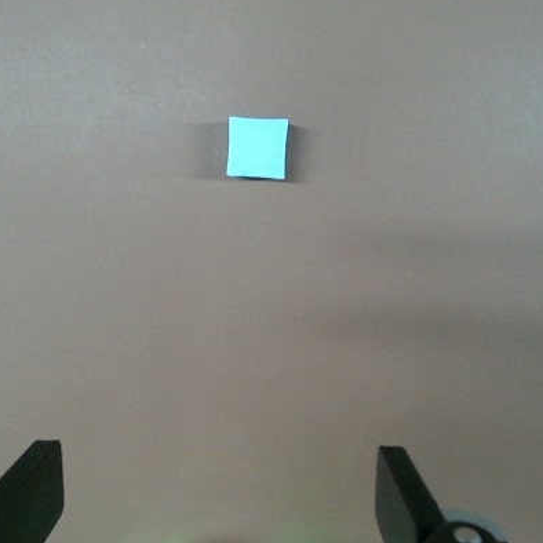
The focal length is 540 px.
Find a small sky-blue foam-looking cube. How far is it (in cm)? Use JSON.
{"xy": [257, 141], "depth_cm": 54.3}
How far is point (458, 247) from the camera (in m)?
0.614
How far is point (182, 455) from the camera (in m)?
0.682
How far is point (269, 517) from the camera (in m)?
0.697
